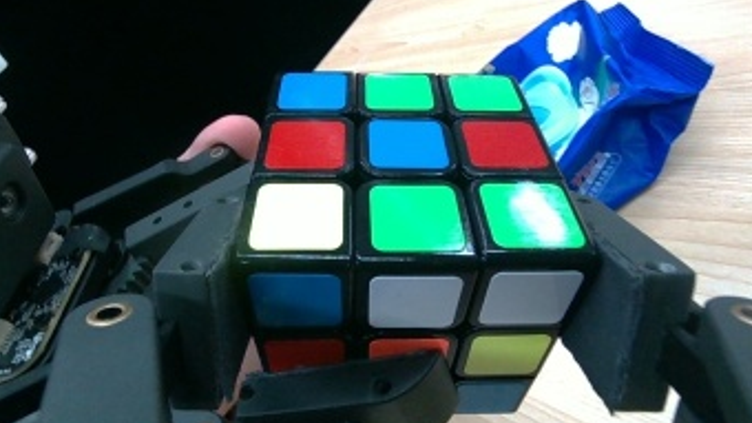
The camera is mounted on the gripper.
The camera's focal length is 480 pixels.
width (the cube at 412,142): 5.3 centimetres
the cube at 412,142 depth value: 8.3 centimetres
